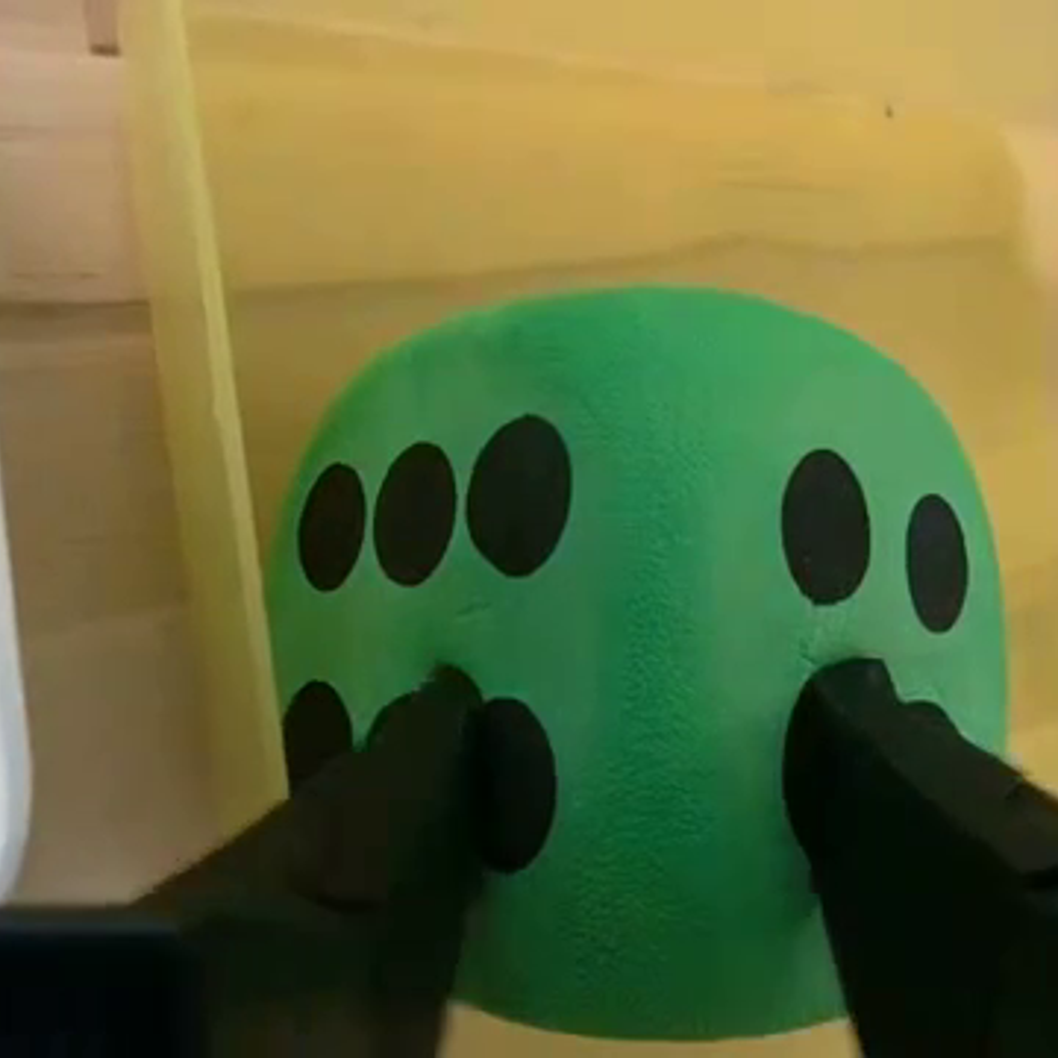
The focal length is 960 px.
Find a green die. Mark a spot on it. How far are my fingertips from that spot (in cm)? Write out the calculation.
Where the fingertips would meet: pixel (625, 704), depth ≈ 11.0 cm
Green die: pixel (636, 648), depth ≈ 9.1 cm
Ahead = object depth − fingertip depth = 9.1 − 11.0 = -1.9 cm
Right of the fingertips ≈ -0.1 cm
Down from the fingertips ≈ -0.9 cm
Total distance = √(ahead² + right² + down²) = √((-1.9)² + (-0.1)² + (-0.9)²) = 2.1 cm
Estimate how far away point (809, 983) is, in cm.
9.1
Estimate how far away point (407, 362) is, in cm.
11.2
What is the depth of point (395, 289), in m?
0.170
